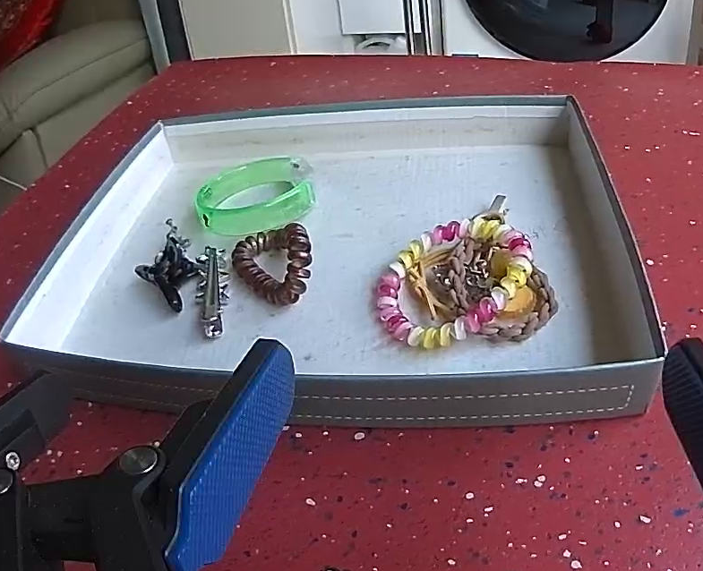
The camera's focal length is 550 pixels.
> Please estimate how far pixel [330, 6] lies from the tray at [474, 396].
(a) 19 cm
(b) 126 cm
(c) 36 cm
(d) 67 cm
(b)
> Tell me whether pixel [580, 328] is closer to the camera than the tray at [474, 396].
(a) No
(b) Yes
(a)
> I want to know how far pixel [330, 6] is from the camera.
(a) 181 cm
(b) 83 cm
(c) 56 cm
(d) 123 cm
(d)
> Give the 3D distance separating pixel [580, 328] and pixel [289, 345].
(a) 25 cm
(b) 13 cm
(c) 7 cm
(b)
